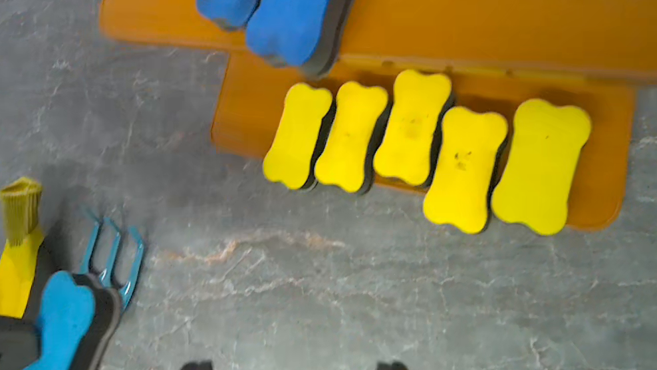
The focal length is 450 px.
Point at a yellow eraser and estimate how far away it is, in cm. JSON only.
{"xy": [548, 130], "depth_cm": 26.3}
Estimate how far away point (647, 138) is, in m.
0.265
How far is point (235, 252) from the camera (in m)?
0.366
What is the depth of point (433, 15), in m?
0.187
